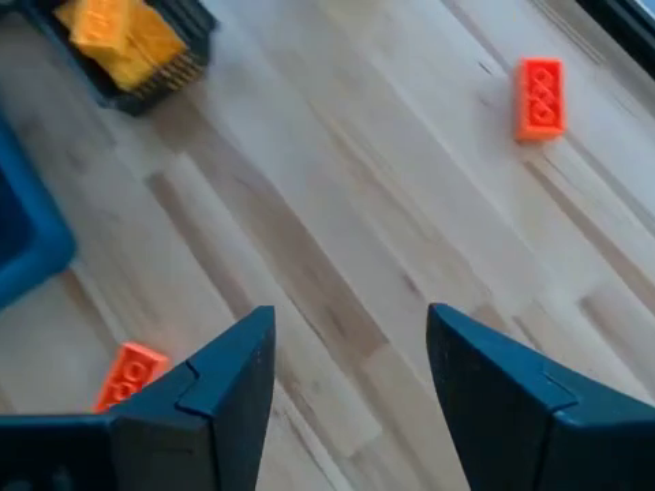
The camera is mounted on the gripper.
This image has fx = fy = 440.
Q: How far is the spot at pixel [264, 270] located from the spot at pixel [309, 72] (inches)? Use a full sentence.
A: A straight line from the spot at pixel [264, 270] to the spot at pixel [309, 72] would be 7.1 in long.
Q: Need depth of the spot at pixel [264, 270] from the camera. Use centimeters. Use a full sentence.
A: The spot at pixel [264, 270] lies at roughly 36.0 cm from the camera.
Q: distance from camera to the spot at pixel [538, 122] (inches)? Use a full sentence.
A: The camera is separated from the spot at pixel [538, 122] by 14.3 in.
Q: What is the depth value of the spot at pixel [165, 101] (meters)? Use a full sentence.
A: From where the picture was taken, the spot at pixel [165, 101] is about 0.389 m away.
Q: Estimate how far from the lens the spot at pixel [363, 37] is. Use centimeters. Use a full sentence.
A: Relative to the camera, the spot at pixel [363, 37] sits at a depth of 40.1 cm.
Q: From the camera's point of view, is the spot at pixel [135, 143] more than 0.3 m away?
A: Yes.
